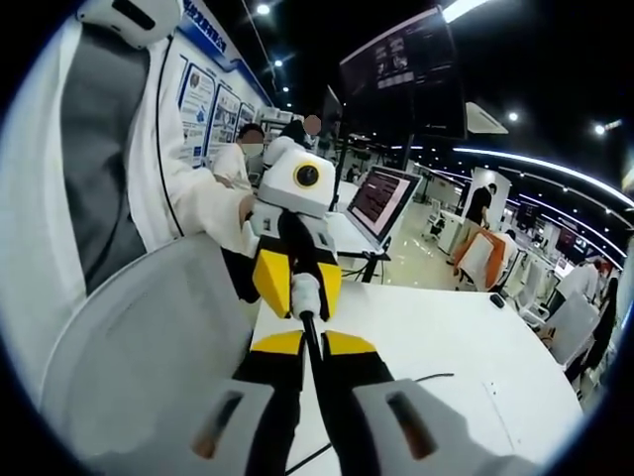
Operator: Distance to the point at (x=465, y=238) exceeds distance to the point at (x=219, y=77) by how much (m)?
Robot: approximately 0.92 m
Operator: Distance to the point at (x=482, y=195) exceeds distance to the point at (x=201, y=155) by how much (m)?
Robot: approximately 0.34 m
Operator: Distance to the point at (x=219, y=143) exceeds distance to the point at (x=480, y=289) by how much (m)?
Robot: approximately 0.74 m
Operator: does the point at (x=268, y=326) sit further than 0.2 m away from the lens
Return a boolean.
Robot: true
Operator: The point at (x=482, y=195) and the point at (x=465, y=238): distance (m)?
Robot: approximately 0.77 m
